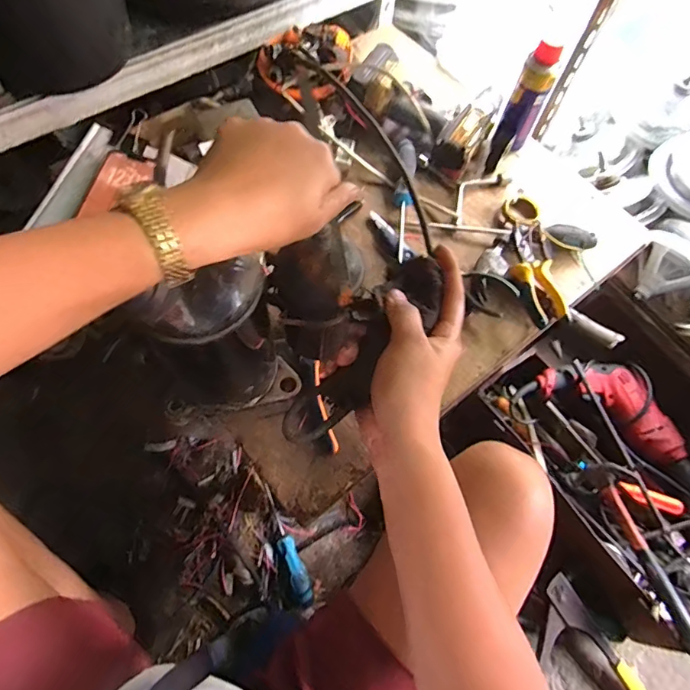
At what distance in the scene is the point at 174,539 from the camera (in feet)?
2.63

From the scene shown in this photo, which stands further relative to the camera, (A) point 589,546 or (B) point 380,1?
(B) point 380,1

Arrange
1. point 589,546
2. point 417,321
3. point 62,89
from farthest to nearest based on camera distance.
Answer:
point 589,546 > point 62,89 > point 417,321

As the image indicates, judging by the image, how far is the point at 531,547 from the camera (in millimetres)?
438

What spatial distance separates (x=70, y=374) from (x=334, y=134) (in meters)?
0.66

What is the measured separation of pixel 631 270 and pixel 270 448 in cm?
66.8

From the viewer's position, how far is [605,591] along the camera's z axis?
0.72 metres

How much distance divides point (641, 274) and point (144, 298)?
2.570 feet

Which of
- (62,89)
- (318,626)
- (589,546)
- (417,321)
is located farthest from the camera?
(589,546)

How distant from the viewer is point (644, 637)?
2.404 ft

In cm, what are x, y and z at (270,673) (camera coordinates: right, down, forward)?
(-7.5, 33.2, 48.3)

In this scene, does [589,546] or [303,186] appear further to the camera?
[589,546]

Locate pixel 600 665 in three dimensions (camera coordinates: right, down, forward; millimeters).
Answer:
(404, 505, 757)

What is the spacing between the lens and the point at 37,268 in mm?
227

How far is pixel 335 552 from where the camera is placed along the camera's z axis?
80.8 centimetres

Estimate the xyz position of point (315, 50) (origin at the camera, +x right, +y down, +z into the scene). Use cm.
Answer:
(-4.5, -45.4, 71.6)

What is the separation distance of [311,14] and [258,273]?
2.041 feet

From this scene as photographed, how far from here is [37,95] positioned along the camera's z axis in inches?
24.02

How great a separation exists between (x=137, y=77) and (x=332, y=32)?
12.48 inches

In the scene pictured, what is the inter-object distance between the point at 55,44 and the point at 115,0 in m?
0.09

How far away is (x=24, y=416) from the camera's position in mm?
867

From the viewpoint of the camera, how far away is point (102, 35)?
568 millimetres

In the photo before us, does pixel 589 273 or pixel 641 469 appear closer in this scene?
pixel 589 273
